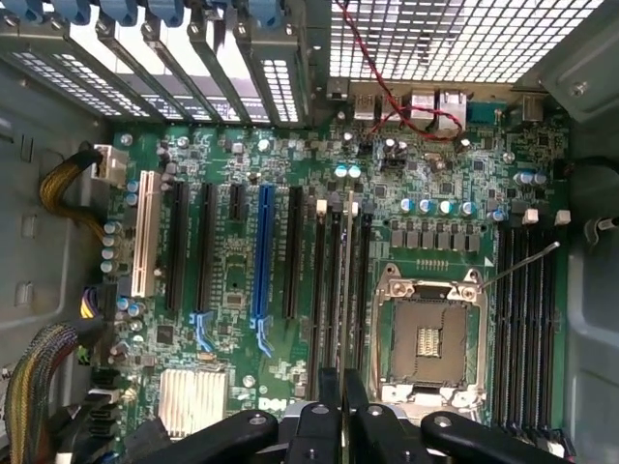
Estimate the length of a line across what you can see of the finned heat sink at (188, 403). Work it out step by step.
True size ~ 4.5 cm
Endpoints: (159, 402), (226, 406)
Size in pixels = sqrt((226 - 159)**2 + (406 - 402)**2) = 67 px
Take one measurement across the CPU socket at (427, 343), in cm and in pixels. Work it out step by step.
True size ~ 7.8 cm
Endpoints: (370, 341), (485, 346)
Size in pixels = sqrt((485 - 370)**2 + (346 - 341)**2) = 115 px
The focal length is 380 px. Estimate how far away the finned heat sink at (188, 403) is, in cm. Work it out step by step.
Distance = focal length * true size / size in pixels = 380 * 4.5 / 67 = 25.5 cm
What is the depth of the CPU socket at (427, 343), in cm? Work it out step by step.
Distance = focal length * true size / size in pixels = 380 * 7.8 / 115 = 25.8 cm
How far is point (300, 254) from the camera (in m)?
0.263
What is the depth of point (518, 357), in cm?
25.4
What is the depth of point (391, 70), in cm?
22.0
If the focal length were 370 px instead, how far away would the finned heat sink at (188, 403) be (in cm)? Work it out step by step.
Distance = focal length * true size / size in pixels = 370 * 4.5 / 67 = 24.9 cm
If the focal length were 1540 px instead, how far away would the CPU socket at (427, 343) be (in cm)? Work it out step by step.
Distance = focal length * true size / size in pixels = 1540 * 7.8 / 115 = 104.5 cm
